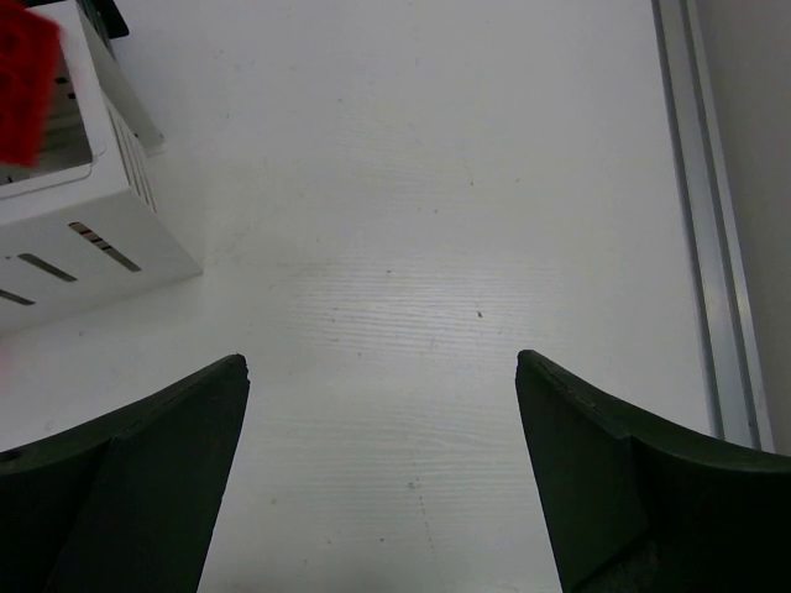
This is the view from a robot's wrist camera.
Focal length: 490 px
Relative to the gripper, the white container located at 87,243 is on the left.
Horizontal centring requires the red lego located at 29,36 to move toward the right.
In image terms, the vertical direction the red lego located at 29,36 must move to reach the white container located at 87,243 is down.
